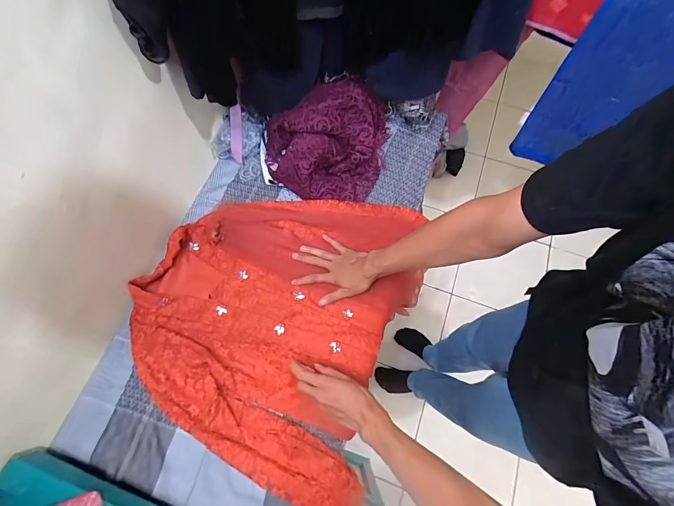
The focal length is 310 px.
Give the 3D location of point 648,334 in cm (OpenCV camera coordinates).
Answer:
(23.9, 6.3, 23.6)

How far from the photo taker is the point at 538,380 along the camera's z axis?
1.483 feet

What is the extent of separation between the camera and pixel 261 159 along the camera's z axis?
2.448 feet

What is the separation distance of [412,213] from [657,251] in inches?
18.46

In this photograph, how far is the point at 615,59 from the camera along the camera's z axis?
0.561 meters

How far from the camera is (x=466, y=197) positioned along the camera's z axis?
5.333 feet

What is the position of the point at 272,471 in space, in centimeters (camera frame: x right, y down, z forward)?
(-11.0, 37.4, 52.7)

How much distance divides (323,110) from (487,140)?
1.231 meters

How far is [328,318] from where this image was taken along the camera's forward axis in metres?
0.630

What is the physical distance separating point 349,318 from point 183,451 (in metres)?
0.384

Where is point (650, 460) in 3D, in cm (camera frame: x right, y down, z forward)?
(23.6, 15.6, 23.1)

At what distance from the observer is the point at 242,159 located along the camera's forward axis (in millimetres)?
755

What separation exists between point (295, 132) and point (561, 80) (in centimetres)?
56.1

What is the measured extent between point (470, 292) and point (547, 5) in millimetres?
1072

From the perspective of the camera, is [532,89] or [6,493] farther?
[532,89]

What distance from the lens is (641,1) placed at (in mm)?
485

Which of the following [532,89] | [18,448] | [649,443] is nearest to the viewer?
[649,443]

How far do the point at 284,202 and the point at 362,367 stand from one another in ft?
1.293

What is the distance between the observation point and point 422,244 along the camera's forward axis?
462mm

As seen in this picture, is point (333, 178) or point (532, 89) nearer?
point (333, 178)

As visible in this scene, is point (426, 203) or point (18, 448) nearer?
point (18, 448)

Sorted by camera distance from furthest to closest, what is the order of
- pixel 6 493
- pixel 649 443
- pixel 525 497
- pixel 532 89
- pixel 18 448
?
pixel 532 89
pixel 525 497
pixel 18 448
pixel 6 493
pixel 649 443

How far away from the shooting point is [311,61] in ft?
2.193
